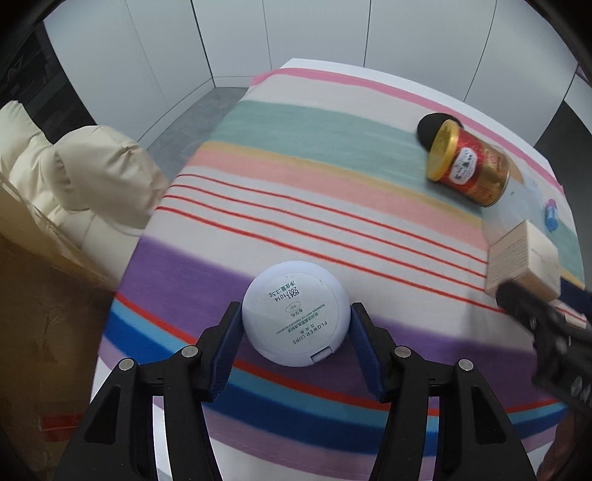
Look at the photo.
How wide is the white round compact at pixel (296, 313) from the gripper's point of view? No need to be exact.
That'd be about 0.05 meters.
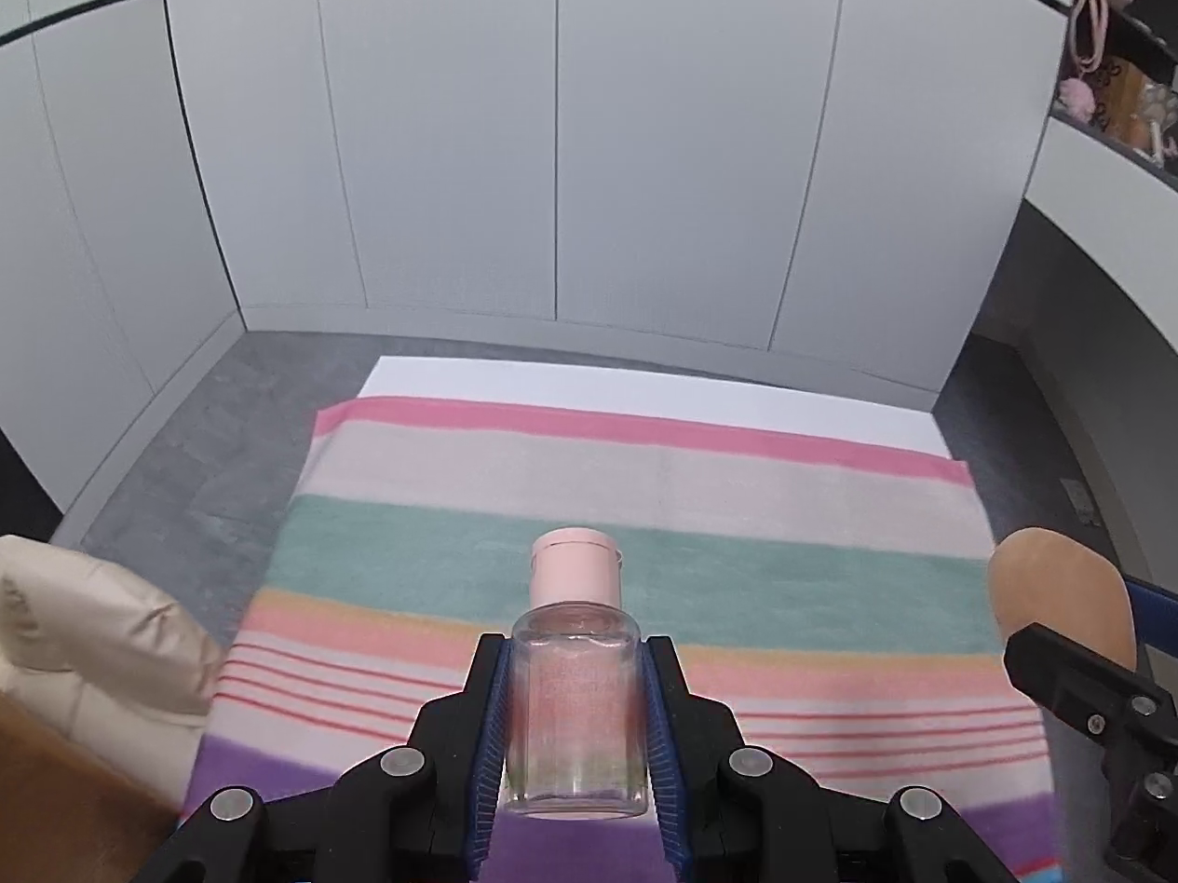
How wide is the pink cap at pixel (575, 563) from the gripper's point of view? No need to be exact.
That'd be about 0.02 meters.
